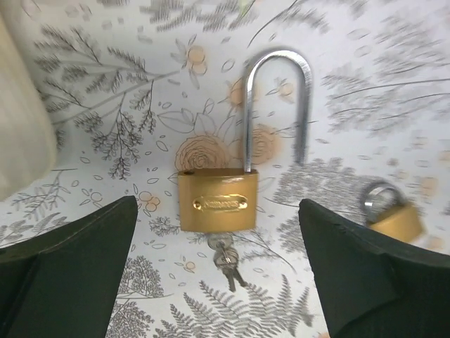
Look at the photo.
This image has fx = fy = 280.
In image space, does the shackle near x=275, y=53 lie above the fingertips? Yes.
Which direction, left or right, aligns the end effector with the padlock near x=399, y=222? Right.
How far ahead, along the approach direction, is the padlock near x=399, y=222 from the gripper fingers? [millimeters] ~24 mm.
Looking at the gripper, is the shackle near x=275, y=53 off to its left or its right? Right.
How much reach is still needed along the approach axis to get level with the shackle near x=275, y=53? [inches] ~3.6 in.
